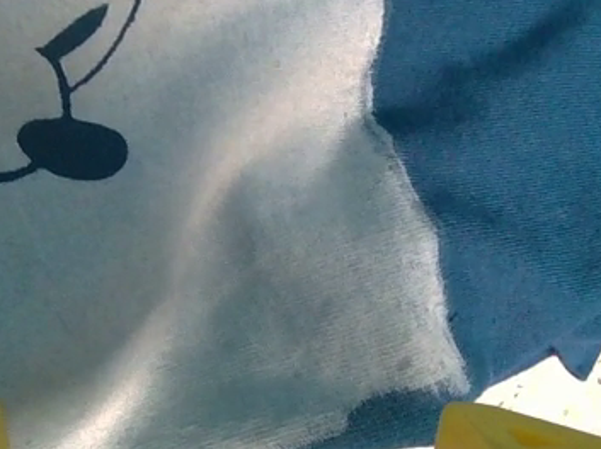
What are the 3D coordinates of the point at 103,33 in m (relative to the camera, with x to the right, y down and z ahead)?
(-0.028, -0.028, 0.092)

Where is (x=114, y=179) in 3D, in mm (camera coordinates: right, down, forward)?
(-28, -7, 99)

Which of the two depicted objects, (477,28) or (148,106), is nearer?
(148,106)

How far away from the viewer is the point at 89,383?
0.101 metres

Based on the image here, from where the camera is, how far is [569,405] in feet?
0.704

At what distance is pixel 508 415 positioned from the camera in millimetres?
89

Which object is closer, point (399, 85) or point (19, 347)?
point (19, 347)

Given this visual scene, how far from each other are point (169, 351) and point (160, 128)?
37 millimetres

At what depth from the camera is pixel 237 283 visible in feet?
0.378

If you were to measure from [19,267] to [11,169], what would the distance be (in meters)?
0.014

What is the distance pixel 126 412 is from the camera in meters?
0.107

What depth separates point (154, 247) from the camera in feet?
0.343

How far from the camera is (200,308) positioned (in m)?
0.112

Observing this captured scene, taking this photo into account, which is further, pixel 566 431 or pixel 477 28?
pixel 477 28

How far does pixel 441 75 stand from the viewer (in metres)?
0.134

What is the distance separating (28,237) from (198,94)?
34mm

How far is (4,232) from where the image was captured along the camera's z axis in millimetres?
90

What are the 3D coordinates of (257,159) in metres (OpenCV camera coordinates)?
(-0.007, -0.011, 0.113)

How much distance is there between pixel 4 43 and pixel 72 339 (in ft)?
0.146

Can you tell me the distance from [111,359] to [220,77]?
0.048m
